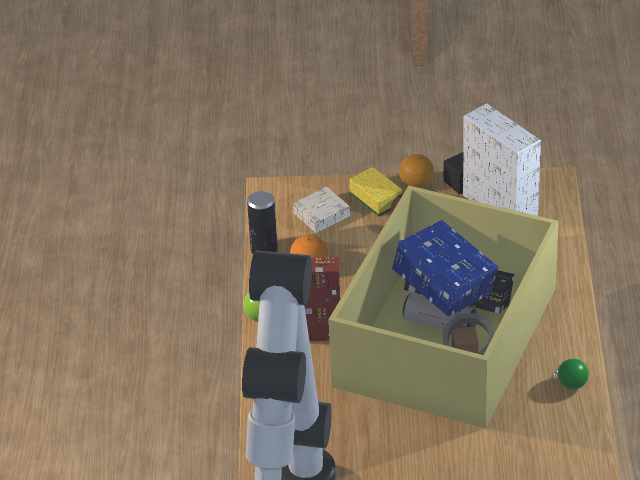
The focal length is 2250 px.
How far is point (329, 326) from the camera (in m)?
4.027
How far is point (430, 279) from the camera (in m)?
4.143
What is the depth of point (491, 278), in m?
4.173
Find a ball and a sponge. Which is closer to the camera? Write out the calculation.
Ball: pixel (573, 373), depth ≈ 406.2 cm
Sponge: pixel (374, 190), depth ≈ 448.8 cm
Comparison: 406.2 < 448.8
Closer: ball
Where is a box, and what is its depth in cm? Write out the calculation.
Pixel: (445, 267)
Opposite edges: (408, 237), (481, 298)
Apparent span = √((481 − 408)² + (298 − 237)²) = 95 px
Physical span ≈ 17.9 cm
Depth = focal length × physical span / apparent span = 2250 × 17.9 / 95 = 423.9 cm
